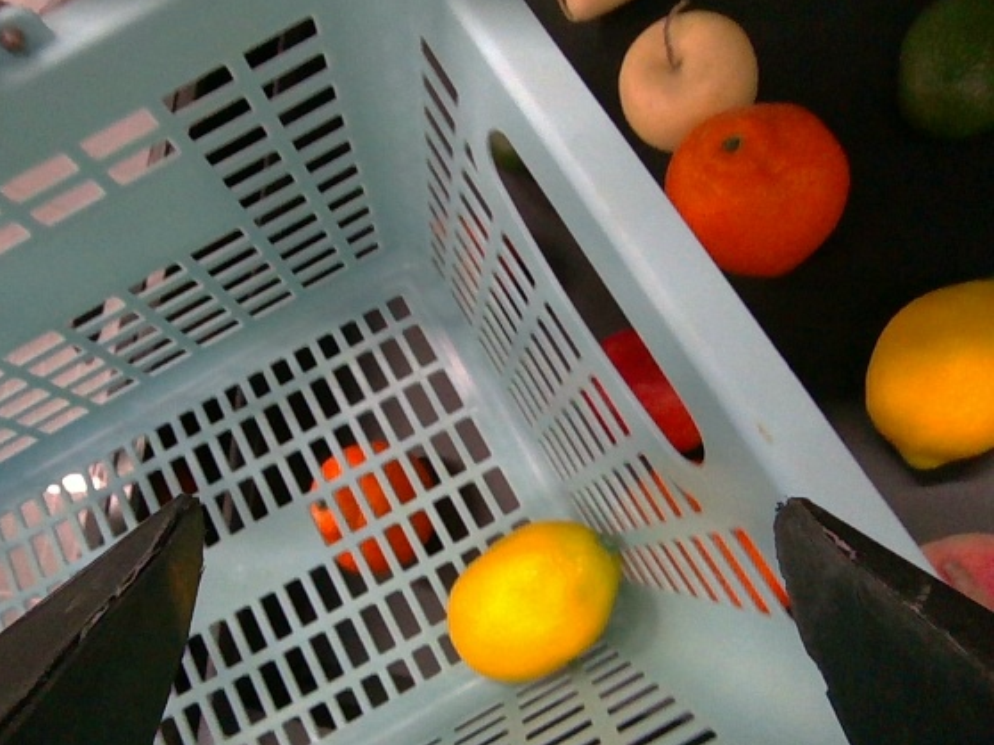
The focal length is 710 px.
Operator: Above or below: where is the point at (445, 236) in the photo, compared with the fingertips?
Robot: above
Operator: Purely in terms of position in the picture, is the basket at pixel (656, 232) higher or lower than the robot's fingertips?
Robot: higher
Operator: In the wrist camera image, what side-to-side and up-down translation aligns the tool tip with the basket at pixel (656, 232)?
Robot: right 4.3 centimetres; up 1.6 centimetres
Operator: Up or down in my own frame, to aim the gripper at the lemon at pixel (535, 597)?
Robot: down
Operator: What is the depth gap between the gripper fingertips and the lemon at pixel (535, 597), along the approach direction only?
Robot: around 12.2 centimetres
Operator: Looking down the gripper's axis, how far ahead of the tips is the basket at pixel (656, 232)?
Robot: around 7.6 centimetres
